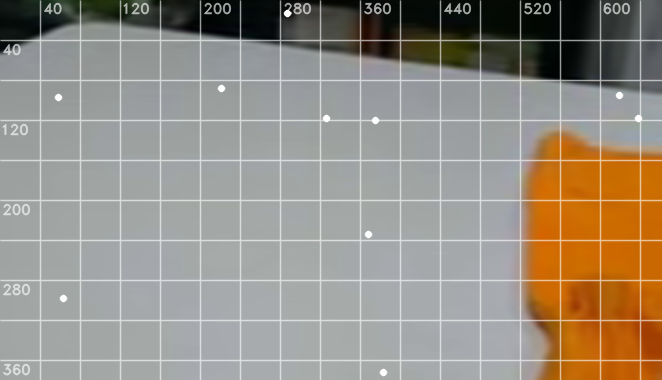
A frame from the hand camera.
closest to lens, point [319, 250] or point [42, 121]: point [319, 250]
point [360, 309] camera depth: 31 cm
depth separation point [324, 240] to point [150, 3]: 143 cm
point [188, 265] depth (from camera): 34 cm
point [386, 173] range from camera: 44 cm
